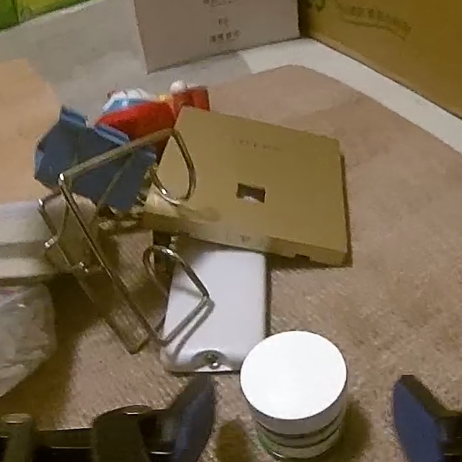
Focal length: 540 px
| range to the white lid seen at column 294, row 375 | 153 millimetres |
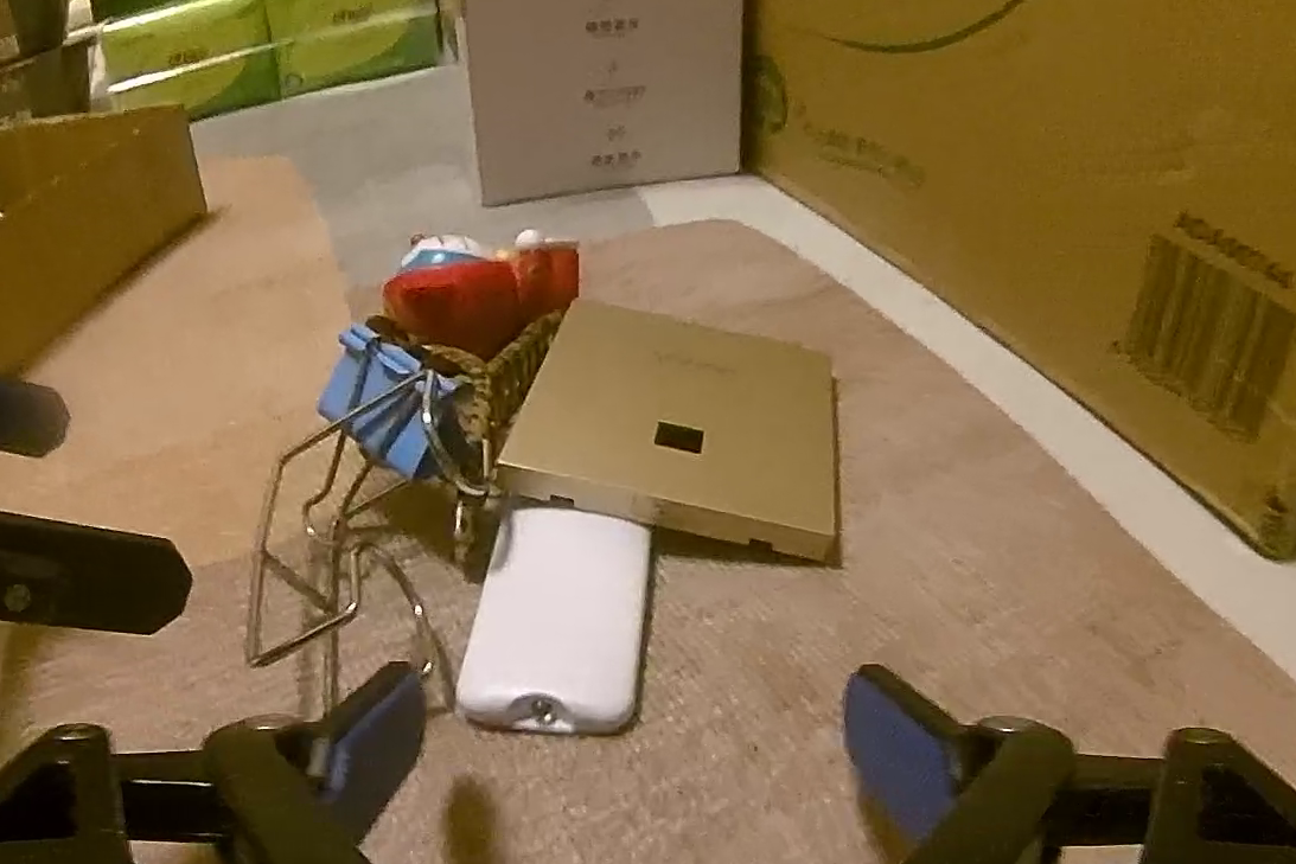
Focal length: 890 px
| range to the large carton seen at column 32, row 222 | 308 millimetres |
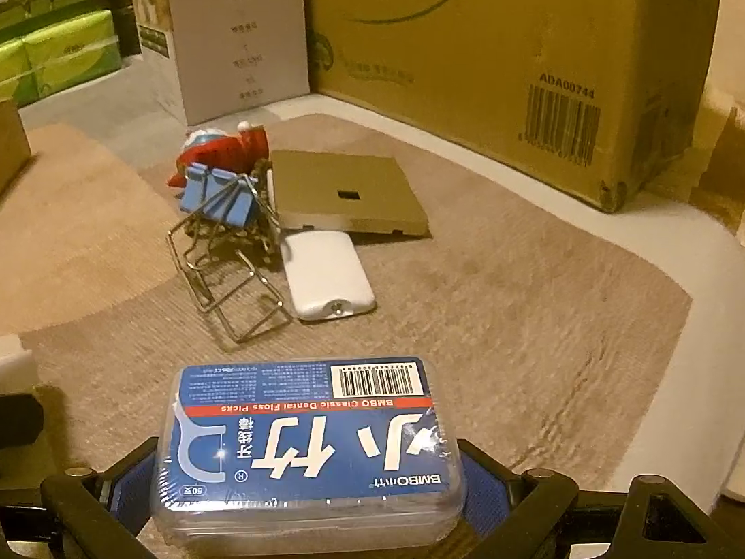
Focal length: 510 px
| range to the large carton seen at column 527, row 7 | 261 millimetres |
